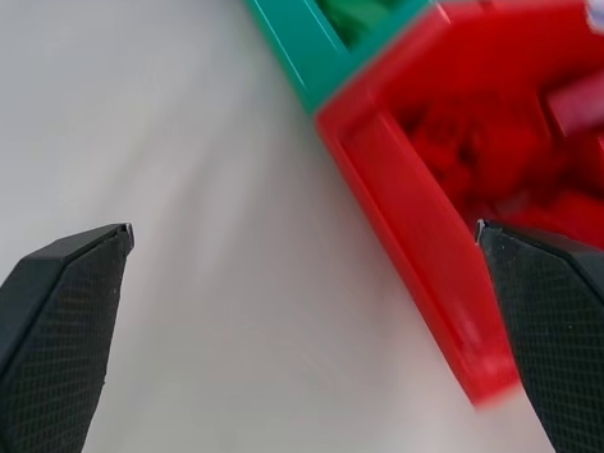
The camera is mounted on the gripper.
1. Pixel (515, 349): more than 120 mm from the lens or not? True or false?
False.
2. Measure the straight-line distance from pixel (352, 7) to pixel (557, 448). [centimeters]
23.8 cm.
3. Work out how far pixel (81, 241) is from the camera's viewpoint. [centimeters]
8.4 cm.
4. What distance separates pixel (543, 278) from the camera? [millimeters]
81 mm.
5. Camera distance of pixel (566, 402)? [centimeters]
7.5 cm.
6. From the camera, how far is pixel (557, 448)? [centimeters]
7.8 cm.
